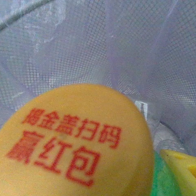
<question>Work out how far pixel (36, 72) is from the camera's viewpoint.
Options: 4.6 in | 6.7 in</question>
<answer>6.7 in</answer>
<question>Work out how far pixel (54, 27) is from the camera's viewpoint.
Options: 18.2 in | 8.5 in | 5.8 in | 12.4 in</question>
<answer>5.8 in</answer>
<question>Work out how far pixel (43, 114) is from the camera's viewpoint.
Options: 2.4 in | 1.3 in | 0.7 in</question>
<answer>2.4 in</answer>
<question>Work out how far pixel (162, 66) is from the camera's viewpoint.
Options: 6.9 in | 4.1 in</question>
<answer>6.9 in</answer>
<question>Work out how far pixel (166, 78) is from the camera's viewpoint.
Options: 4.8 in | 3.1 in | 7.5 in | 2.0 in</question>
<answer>7.5 in</answer>
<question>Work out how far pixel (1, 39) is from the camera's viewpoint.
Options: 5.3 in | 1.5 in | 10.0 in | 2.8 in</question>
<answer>5.3 in</answer>
